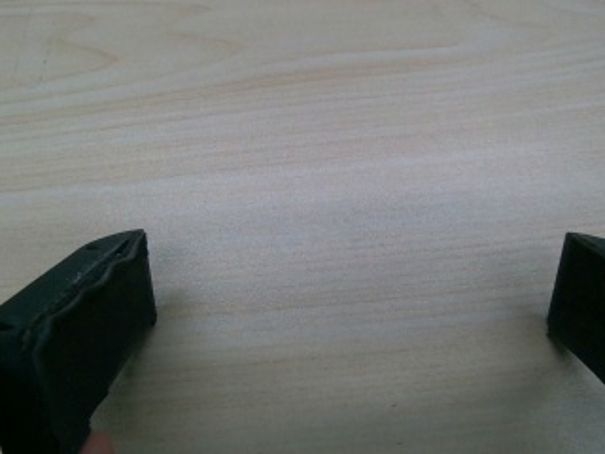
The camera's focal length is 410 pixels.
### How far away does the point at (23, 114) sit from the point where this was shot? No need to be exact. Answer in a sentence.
In camera coordinates, the point at (23, 114) has a depth of 13 centimeters.

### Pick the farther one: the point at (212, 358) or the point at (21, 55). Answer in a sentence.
Looking at the point at (212, 358) and the point at (21, 55), the one further back is the point at (21, 55).

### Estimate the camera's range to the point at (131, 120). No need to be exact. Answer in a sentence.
The camera's distance to the point at (131, 120) comes out to 13 centimeters.

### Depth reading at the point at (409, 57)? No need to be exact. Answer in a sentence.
From the viewpoint of this photo, the point at (409, 57) is 14 centimeters away.

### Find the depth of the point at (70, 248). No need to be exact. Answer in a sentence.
From the lens, the point at (70, 248) is about 11 centimeters away.

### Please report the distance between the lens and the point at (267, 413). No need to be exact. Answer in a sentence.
In this image, the depth of the point at (267, 413) is roughly 10 centimeters.

